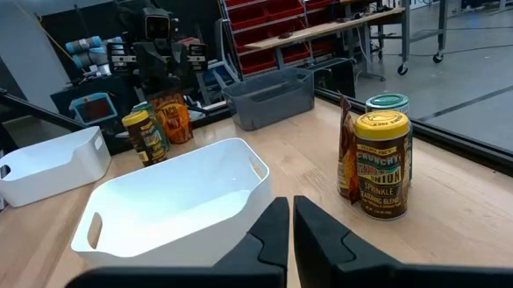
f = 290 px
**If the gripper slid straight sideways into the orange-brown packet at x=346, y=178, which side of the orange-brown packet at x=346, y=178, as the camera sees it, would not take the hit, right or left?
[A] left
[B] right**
[B]

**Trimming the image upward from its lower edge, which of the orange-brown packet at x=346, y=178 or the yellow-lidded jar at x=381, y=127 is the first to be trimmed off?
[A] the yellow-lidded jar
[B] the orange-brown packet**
[B]

